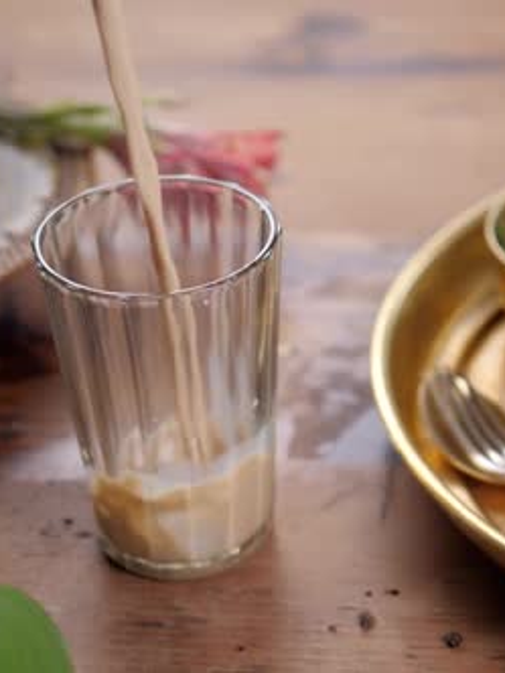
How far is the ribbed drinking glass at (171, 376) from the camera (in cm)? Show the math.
Edge pixels: (161, 175), (161, 576)
Real size ≈ 11.2 cm
Size in the image = 576 - 175 = 401 px
Focal length ≈ 2190 px
Distance = focal length · real size / size in the image = 2190 · 11.2 / 401 = 61.2 cm
